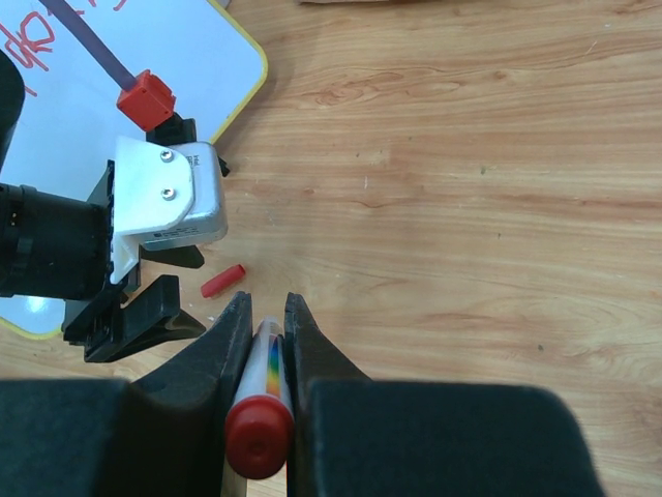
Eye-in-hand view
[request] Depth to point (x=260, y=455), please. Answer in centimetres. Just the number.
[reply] 6.8
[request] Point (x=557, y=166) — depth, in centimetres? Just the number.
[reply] 33.8
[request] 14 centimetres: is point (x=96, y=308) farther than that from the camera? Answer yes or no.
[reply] Yes
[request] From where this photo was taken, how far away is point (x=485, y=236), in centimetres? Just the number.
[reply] 33.6
